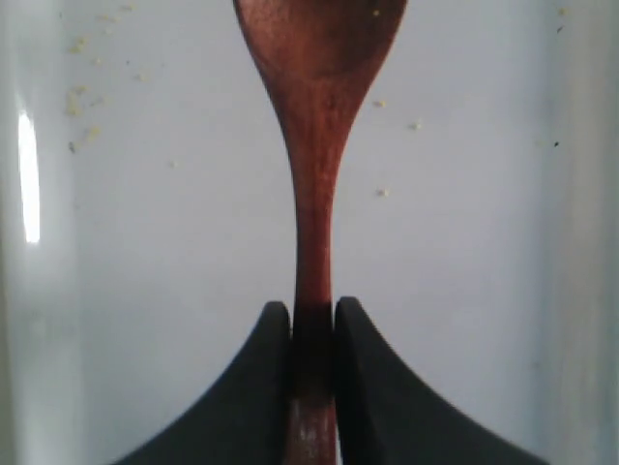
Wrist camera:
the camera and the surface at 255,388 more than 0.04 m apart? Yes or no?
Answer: yes
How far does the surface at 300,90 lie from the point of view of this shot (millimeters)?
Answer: around 99 mm
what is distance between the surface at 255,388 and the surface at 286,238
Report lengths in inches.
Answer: around 3.2 in
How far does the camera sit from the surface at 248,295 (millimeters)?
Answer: around 160 mm
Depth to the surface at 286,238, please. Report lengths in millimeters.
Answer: around 159 mm
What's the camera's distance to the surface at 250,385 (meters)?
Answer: around 0.080 m
